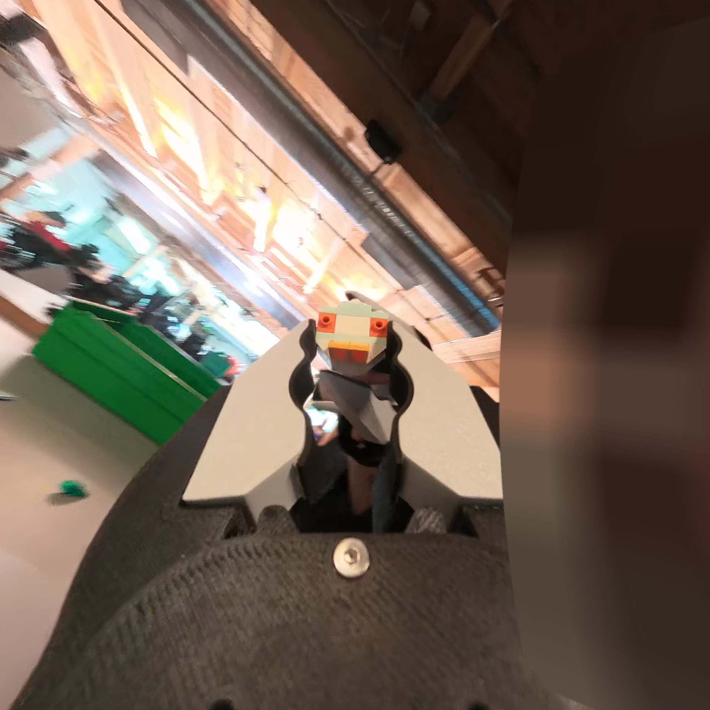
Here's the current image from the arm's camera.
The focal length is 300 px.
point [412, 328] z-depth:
0.20 metres
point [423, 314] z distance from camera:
4.59 metres
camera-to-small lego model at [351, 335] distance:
0.13 metres
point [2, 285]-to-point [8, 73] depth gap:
3.96 metres
